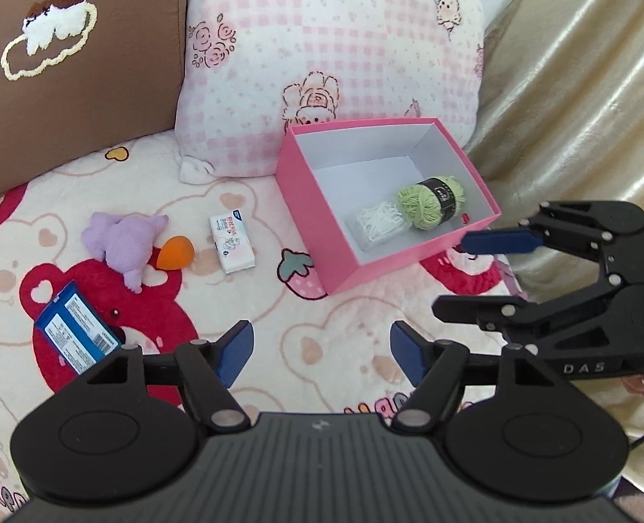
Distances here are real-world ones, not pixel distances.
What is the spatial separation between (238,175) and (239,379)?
0.282m

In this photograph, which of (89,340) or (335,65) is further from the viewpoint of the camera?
(335,65)

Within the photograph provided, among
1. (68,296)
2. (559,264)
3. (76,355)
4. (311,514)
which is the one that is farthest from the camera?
(559,264)

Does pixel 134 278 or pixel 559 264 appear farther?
pixel 559 264

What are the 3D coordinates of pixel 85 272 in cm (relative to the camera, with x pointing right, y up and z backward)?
(-30.8, -1.7, -33.0)

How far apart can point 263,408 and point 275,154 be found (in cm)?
34.8

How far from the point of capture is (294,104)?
0.420 meters

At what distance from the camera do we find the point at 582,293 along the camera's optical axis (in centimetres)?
11.5

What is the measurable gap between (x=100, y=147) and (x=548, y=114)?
1004 millimetres

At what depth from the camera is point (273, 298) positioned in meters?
0.403

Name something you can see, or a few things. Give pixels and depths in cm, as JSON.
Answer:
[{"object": "beige shiny curtain", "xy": [570, 98], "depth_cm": 53.4}, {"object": "lilac plush toy", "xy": [125, 242], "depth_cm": 33.3}, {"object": "small white tissue packet", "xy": [232, 244], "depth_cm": 39.8}, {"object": "bear-printed cream blanket", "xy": [240, 297], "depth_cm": 39.3}, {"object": "blue rectangular packet", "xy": [76, 328], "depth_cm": 28.7}, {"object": "open pink cardboard box", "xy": [303, 212], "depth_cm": 41.5}]

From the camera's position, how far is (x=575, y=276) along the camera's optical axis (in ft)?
2.069

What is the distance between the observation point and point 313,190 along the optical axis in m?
0.370

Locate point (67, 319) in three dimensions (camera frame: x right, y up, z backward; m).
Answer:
(-0.307, -0.072, -0.287)

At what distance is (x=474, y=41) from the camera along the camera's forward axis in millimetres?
484

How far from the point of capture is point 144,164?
1.343 feet

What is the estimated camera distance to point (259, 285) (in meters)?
0.406

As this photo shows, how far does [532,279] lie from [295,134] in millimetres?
743
